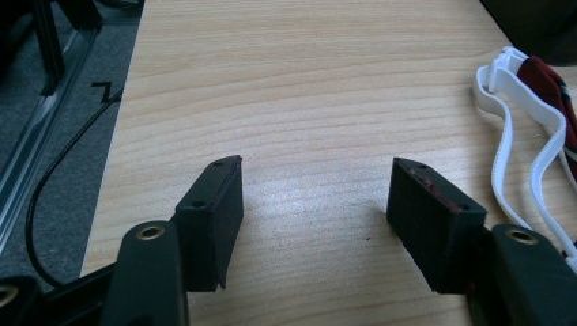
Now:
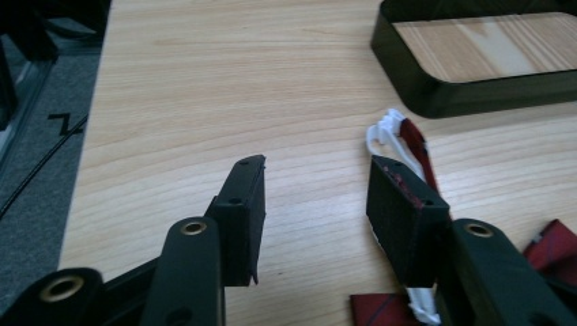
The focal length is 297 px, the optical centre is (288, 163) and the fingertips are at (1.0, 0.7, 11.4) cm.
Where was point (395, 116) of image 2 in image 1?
[514, 54]
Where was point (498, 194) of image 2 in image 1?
out of view
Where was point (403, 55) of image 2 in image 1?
out of view
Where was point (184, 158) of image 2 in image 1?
[242, 95]
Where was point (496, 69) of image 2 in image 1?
out of view
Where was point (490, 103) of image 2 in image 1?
out of view
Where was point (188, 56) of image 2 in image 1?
out of view
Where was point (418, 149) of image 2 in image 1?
[553, 96]
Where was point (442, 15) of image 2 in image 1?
out of view
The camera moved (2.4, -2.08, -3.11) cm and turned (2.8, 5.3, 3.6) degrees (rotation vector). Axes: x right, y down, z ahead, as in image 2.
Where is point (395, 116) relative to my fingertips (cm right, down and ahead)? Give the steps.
In image 1: (514, 54)
Lens distortion: small
Corrected for the turn = (514, 54) rotated by (-2.8, -5.3, -3.6) degrees = (464, 64)
Parallax in x = 464 - 395 = 69 px
Pixels from centre = 464 - 288 = 176 px
Depth = (focal length × move right - pixels from centre × move ahead) / parallax = (297 × 2.4 - 176 × (-3.11)) / 69 = (712.8 - (-547.36)) / 69 = 1260.16 / 69 = 18.3 cm
Right of the camera = (x - centre x) × depth / focal length = (395 - 288) × 18.3 / 297 = 6.6 cm
Down from the camera = (y - centre y) × depth / focal length = (116 - 163) × 18.3 / 297 = -2.9 cm
From the fingertips = (right, down, depth) - fingertips = (6.6, -2.9, 18.3) - (1.0, 0.7, 11.4) = (5.6, -3.6, 6.9) cm
Is that point where the fingertips would close? no
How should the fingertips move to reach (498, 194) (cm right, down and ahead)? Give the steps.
In image 1: out of view, so can't triangulate
Estimated depth ≈ 16.6 cm
Right of the camera ≈ 11.9 cm
Down from the camera ≈ 1.8 cm
From the fingertips = (right, down, depth) - fingertips = (11.9, 1.8, 16.6) - (1.0, 0.7, 11.4) = (10.9, 1.1, 5.2) cm
Is that point where the fingertips would close? no
